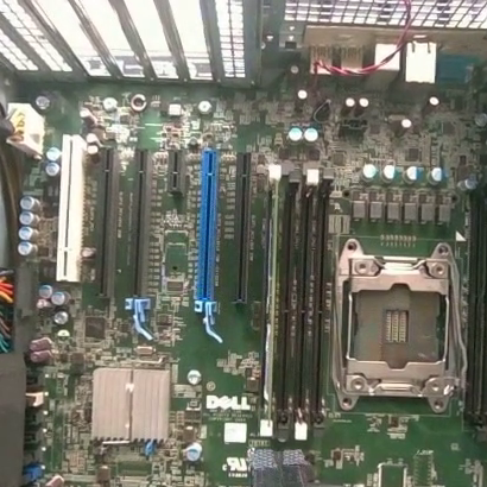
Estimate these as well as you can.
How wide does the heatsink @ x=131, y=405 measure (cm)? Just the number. 5
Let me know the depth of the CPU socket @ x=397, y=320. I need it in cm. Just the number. 29
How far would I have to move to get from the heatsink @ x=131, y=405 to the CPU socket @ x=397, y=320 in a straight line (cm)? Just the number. 17
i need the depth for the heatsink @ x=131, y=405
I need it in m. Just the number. 0.28
